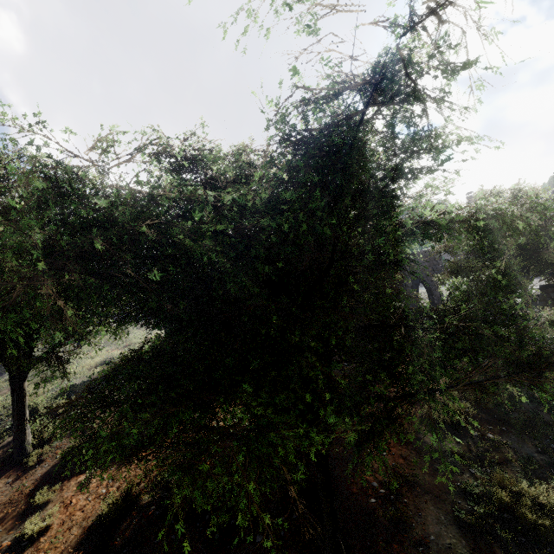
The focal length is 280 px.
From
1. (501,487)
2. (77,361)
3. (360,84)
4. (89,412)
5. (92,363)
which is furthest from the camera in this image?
(77,361)

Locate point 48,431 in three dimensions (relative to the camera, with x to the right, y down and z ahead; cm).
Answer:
(-814, 549, 984)

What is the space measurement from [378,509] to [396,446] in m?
1.85

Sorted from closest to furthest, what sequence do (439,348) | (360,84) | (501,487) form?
(360,84) < (439,348) < (501,487)

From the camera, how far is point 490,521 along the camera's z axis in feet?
16.7

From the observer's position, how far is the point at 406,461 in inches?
253

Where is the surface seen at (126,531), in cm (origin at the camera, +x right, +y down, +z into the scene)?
(-322, 545, 594)

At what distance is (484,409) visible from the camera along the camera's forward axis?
7758 mm

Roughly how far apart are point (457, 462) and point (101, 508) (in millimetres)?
8399

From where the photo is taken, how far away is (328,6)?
4.87 ft

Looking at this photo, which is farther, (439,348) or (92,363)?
(92,363)

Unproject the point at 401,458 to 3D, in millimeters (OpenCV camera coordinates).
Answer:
(2927, 4273, 6527)

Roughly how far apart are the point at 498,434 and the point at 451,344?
18.5ft

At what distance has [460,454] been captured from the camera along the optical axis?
6.45 meters

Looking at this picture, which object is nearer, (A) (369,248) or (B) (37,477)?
(A) (369,248)

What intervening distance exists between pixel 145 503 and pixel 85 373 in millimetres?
11210

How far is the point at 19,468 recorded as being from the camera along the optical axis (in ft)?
27.4

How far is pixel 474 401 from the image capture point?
26.4 ft

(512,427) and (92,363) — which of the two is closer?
(512,427)

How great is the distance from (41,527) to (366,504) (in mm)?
7456

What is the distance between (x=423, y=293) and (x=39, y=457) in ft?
143

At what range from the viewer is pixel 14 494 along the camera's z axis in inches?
296

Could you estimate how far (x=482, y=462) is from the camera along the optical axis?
6.21 meters
